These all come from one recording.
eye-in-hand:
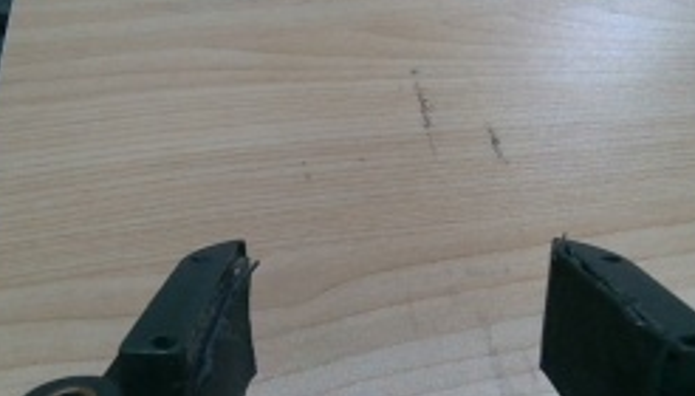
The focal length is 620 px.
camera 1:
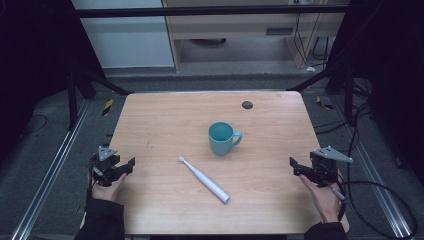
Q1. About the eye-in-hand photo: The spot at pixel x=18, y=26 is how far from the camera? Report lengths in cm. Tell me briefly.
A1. Depth: 24.4 centimetres.

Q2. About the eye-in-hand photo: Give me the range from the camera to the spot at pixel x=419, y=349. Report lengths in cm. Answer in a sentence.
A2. It's roughly 16.3 centimetres from the lens.

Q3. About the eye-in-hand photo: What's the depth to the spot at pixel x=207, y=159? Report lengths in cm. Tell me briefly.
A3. Estimated at 20.4 centimetres.

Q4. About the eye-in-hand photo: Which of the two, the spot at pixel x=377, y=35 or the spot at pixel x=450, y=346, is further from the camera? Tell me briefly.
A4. the spot at pixel x=377, y=35

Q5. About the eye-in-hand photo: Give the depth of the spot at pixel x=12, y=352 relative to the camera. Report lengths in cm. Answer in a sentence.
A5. The depth is 16.2 centimetres.

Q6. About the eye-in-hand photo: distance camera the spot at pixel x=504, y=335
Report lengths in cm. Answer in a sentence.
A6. It's 16.6 centimetres away.

